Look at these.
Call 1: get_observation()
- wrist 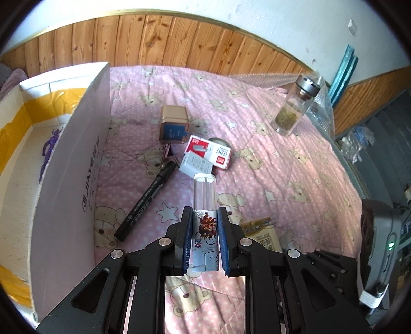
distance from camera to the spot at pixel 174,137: 0.26 m
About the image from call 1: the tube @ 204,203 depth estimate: 0.12 m
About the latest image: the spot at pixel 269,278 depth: 0.05 m
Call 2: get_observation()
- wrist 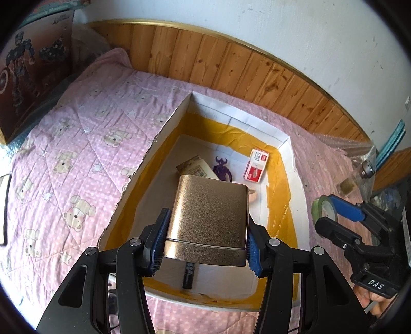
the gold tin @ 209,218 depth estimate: 0.09 m
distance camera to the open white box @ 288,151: 0.28 m
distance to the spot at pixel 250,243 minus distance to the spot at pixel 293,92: -0.44 m
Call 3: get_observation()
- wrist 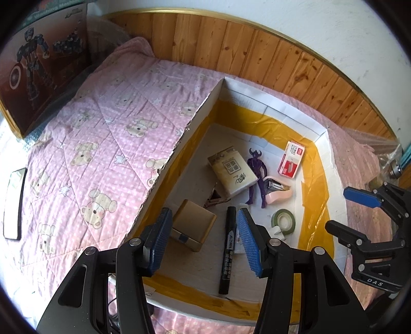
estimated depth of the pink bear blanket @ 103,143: 0.27 m
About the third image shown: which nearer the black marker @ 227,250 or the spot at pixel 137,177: The black marker @ 227,250
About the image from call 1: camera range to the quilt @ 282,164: 0.32 m
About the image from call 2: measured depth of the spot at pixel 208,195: 0.10 m
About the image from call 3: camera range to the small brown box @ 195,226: 0.18 m
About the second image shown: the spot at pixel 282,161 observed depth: 0.29 m
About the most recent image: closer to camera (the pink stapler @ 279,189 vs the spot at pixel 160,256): The spot at pixel 160,256
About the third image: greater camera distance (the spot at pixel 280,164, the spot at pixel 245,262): The spot at pixel 280,164
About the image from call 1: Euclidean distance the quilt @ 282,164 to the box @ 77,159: 0.36 m
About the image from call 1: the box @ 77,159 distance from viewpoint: 0.11 m
